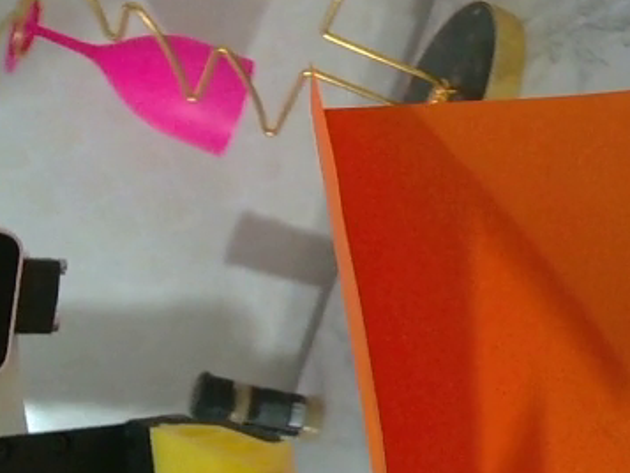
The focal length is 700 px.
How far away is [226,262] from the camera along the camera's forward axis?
70.4 cm

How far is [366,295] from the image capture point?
0.121 m

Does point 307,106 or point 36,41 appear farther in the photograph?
point 307,106

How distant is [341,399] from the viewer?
1.833 feet

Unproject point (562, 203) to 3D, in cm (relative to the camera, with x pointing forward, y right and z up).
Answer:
(12.1, 4.4, 0.6)

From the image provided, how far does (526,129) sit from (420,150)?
0.063ft

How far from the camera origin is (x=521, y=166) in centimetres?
12.0

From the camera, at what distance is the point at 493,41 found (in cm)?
44.8

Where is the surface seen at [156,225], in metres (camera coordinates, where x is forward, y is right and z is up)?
(0.682, -0.150, 0.010)

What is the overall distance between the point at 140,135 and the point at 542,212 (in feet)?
1.934

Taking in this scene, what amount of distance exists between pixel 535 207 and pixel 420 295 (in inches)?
1.02

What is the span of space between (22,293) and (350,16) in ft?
1.843

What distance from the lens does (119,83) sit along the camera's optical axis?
562 millimetres

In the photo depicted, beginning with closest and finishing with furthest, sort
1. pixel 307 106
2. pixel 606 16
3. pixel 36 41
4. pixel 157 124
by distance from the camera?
pixel 606 16
pixel 157 124
pixel 36 41
pixel 307 106

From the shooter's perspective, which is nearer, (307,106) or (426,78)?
(426,78)

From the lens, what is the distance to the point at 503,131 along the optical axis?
4.73 inches

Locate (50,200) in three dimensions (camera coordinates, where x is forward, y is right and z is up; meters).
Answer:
(0.656, -0.238, 0.032)

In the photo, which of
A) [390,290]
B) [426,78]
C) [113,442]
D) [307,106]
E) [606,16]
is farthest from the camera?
[307,106]

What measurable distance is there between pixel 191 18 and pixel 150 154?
13.1cm

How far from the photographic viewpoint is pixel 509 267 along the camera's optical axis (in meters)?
0.121

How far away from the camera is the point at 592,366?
0.122m

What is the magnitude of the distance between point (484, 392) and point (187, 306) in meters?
0.600

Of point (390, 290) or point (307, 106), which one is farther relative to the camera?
point (307, 106)
